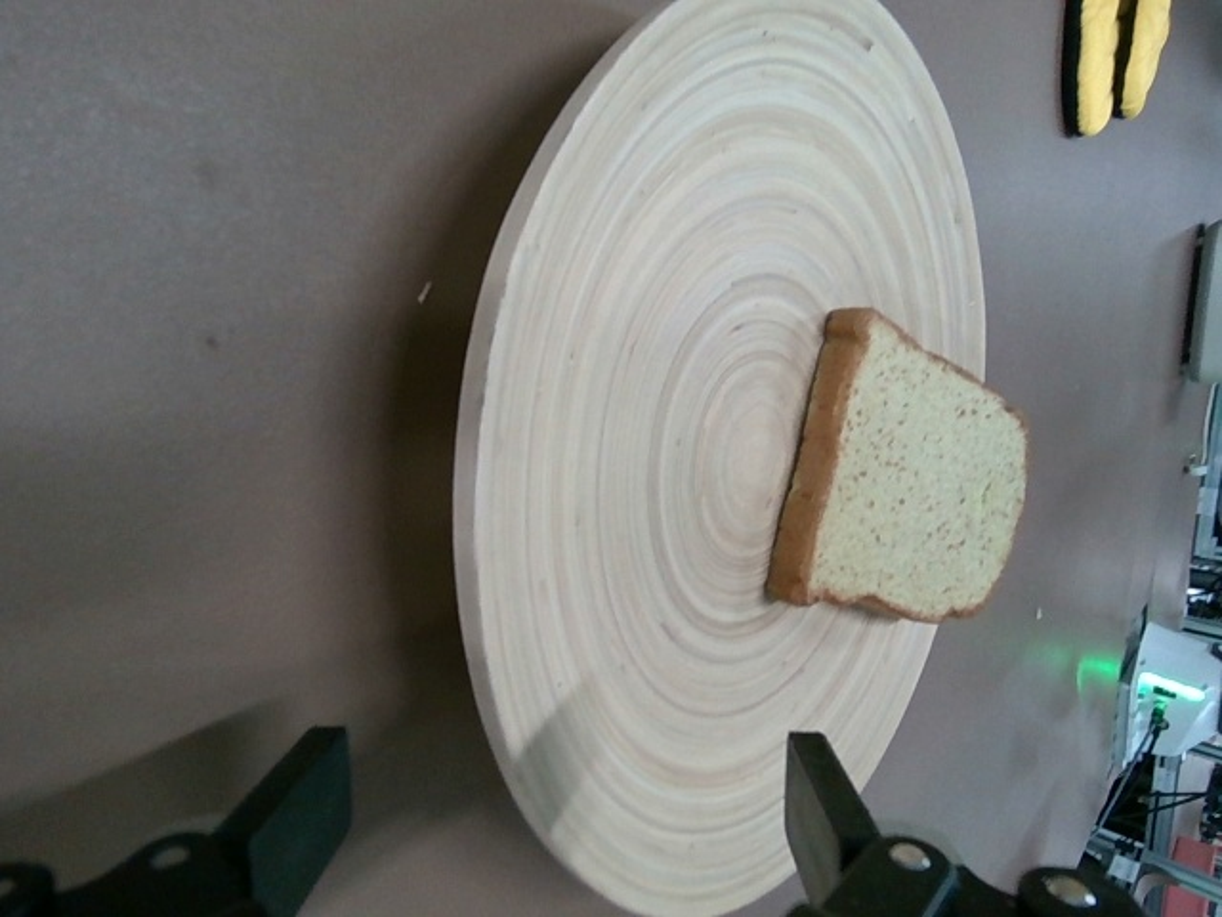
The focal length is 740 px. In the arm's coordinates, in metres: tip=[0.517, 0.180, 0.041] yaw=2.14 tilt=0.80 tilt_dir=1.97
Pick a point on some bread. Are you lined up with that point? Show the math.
Bread: at (902, 511)
Going straight down, the gripper lands at: (540, 728)
Offset right in the image ≈ 0.191 m
Offset up in the image ≈ 0.012 m
Image right, in the arm's axes = (cos(yaw), sin(yaw)) = (cos(2.14), sin(2.14)) = (-0.539, 0.842)
Image up, in the arm's axes = (-sin(yaw), cos(yaw)) = (-0.842, -0.539)
Move = offset right × image right + offset up × image up = 0.191 × (-0.539, 0.842) + 0.012 × (-0.842, -0.539) = (-0.113, 0.154) m
Goal = tip + move = (0.517, 0.180) + (-0.113, 0.154) = (0.404, 0.334) m
Distance to move = √((-0.113)² + 0.154²) = 0.191 m
Lined up (within 0.02 m)? 0.191 ≥ 0.02, so no
